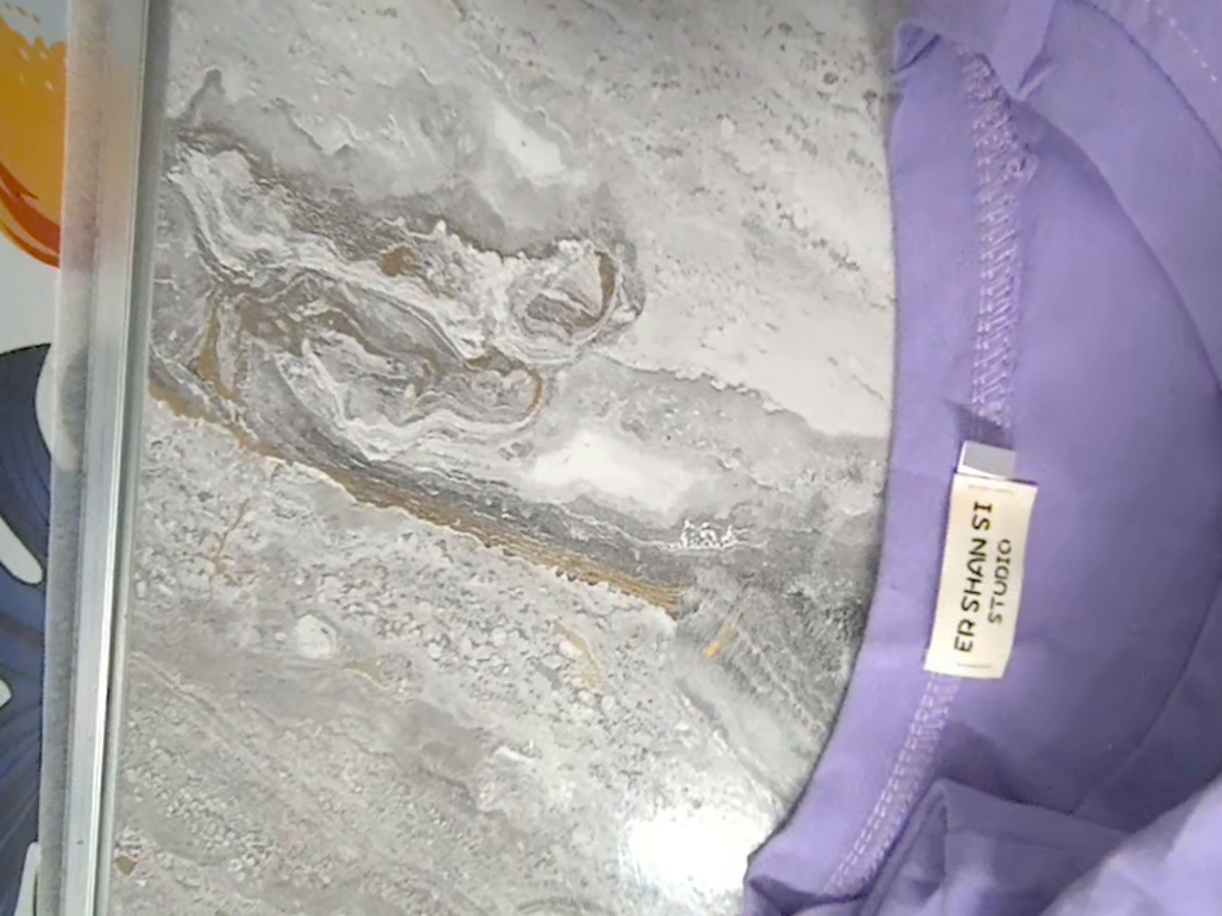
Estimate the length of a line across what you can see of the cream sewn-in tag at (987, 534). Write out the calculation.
True size ≈ 4.6 cm
Edges: (965, 678), (1000, 450)
Size in the image = √((1000 − 965)² + (678 − 450)²) = 231 px
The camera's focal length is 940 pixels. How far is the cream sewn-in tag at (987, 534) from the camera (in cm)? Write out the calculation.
Distance from the camera = focal length × true size ÷ size in the image = 940 × 4.6 ÷ 231 = 18.7 cm
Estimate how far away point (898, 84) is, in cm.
17.6
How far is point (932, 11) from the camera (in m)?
0.17
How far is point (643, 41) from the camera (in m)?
0.18
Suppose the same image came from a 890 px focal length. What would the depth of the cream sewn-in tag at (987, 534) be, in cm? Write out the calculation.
Distance from the camera = focal length × true size ÷ size in the image = 890 × 4.6 ÷ 231 = 17.7 cm
